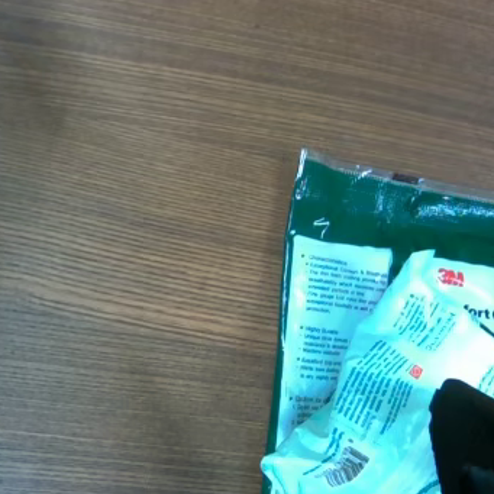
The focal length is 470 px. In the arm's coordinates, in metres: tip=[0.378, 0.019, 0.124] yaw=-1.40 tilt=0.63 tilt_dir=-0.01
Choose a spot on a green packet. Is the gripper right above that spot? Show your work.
Green packet: at (371, 216)
Spot straight below the gripper: (152, 356)
Gap right in the picture ≈ 0.114 m
Gap up in the picture ≈ 0.073 m
Picture right, in the arm's axes = (cos(yaw), sin(yaw)) = (cos(-1.40), sin(-1.40)) = (0.170, -0.985)
Picture up, in the arm's axes = (-sin(yaw), cos(yaw)) = (0.985, 0.170)
Move = gap right × picture right + gap up × picture up = 0.114 × (0.170, -0.985) + 0.073 × (0.985, 0.170) = (0.091, -0.100) m
Goal = tip + move = (0.378, 0.019) + (0.091, -0.100) = (0.469, -0.081) m
Distance to move = √(0.091² + (-0.100)²) = 0.135 m
Lined up (within 0.02 m)? 0.135 ≥ 0.02, so no
